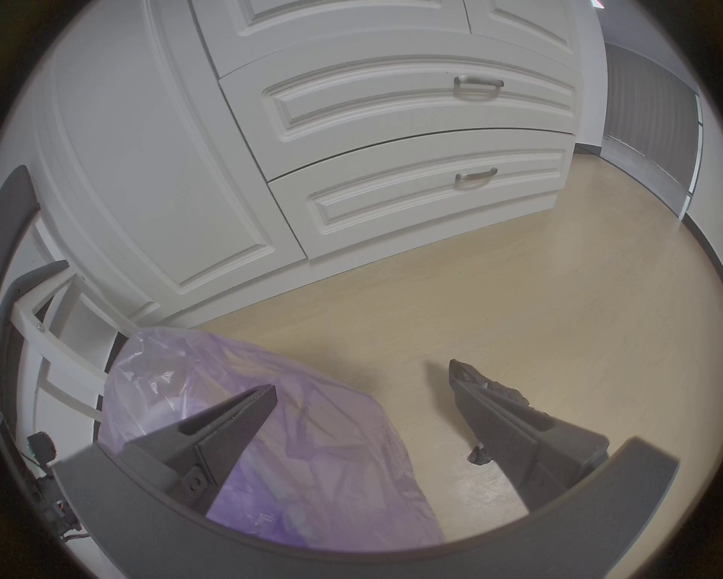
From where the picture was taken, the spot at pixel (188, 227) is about 28.9 cm away.
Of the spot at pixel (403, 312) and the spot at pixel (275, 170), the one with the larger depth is the spot at pixel (403, 312).
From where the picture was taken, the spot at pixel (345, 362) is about 34.2 cm away.
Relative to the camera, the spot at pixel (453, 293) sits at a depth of 37.7 cm.
